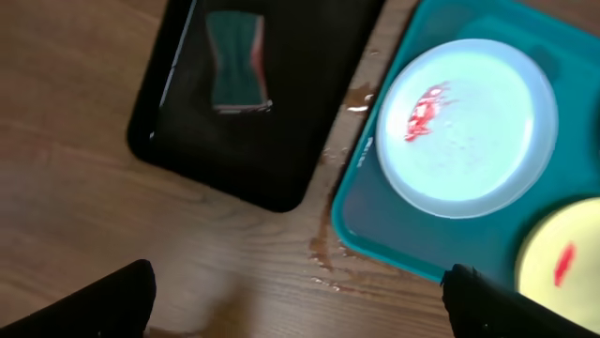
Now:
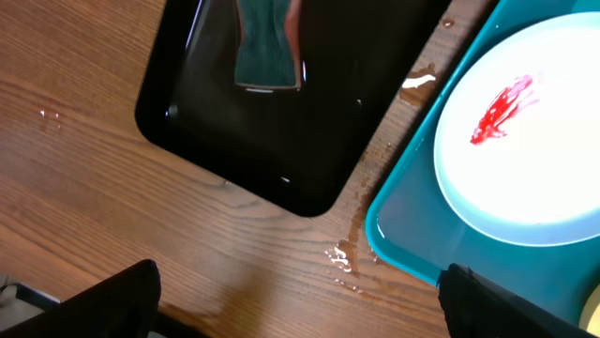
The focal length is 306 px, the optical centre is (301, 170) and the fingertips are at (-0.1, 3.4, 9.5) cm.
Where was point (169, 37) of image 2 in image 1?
[154, 75]
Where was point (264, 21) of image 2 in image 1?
[234, 56]
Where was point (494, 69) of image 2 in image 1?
[414, 81]
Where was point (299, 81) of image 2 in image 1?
[265, 101]
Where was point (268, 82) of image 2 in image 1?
[241, 102]
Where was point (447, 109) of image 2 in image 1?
[383, 114]
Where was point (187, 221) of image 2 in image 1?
[173, 238]
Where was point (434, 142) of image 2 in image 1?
[378, 141]
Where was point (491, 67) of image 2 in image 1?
[411, 79]
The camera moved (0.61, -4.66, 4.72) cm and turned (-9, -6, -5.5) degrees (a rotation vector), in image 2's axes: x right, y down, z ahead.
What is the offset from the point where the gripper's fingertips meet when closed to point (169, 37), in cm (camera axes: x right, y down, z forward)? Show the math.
Same point in image 1: (154, 75)
Lens distortion: small
Without the rotation = (154, 75) rotated by (9, 6, 5.5) degrees = (196, 12)
Parallax in x = 196 - 169 = 27 px
Pixels from centre = 196 - 301 = -105 px
Depth = (focal length × move right - pixels from centre × move ahead) / parallax = (306 × 0.61 - (-105) × 4.72) / 27 = (186.66 - (-495.6)) / 27 = 682.26 / 27 = 25.3 cm
Right of the camera = (x - centre x) × depth / focal length = (169 - 301) × 25.3 / 306 = -10.9 cm
Down from the camera = (y - centre y) × depth / focal length = (37 - 170) × 25.3 / 306 = -11.0 cm
Offset = (right, down, depth) - fingertips = (-10.9, -11.0, 25.3) - (-0.1, 3.4, 9.5) = (-10.8, -14.4, 15.8) cm
Would the fingertips close on that exact spot? no
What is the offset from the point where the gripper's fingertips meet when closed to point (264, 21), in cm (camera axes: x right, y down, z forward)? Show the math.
Same point in image 1: (234, 56)
Lens distortion: small
Without the rotation = (234, 56) rotated by (9, 6, 5.5) degrees = (277, -5)
Parallax in y = -5 - 21 = -26 px
Pixels from centre = -5 - 170 = -175 px
Depth = (focal length × move down - pixels from centre × move ahead) / parallax = (306 × (-4.66) - (-175) × 4.72) / (-26) = (-1425.96 - (-826)) / (-26) = -599.96 / (-26) = 23.1 cm
Right of the camera = (x - centre x) × depth / focal length = (264 - 301) × 23.1 / 306 = -2.8 cm
Down from the camera = (y - centre y) × depth / focal length = (21 - 170) × 23.1 / 306 = -11.2 cm
Offset = (right, down, depth) - fingertips = (-2.8, -11.2, 23.1) - (-0.1, 3.4, 9.5) = (-2.7, -14.6, 13.6) cm
Would the fingertips close on that exact spot? no
